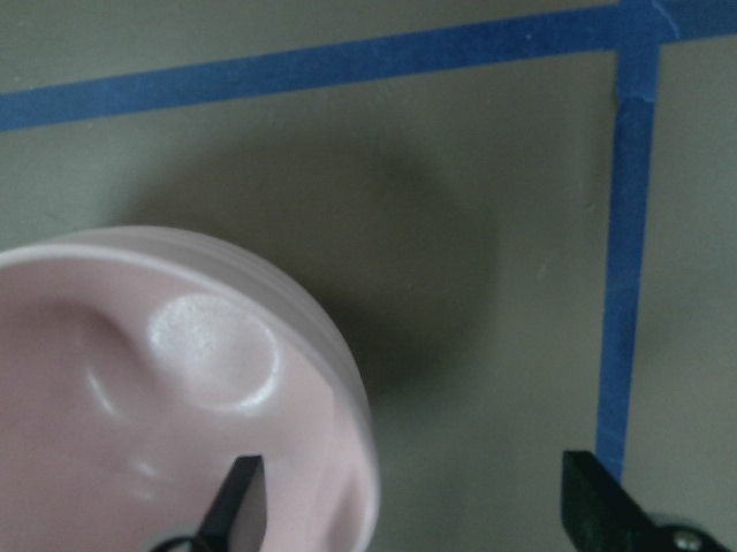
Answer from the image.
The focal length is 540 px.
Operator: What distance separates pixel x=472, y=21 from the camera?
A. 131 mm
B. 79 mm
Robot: A
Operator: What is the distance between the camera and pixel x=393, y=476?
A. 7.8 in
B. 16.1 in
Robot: A
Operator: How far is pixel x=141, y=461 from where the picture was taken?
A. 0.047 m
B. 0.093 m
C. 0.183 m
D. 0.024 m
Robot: C
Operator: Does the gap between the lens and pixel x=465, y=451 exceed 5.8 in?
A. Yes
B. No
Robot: A
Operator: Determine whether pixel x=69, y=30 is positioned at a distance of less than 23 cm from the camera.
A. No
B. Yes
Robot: B
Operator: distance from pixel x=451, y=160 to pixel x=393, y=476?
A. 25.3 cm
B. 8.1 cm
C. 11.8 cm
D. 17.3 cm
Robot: C
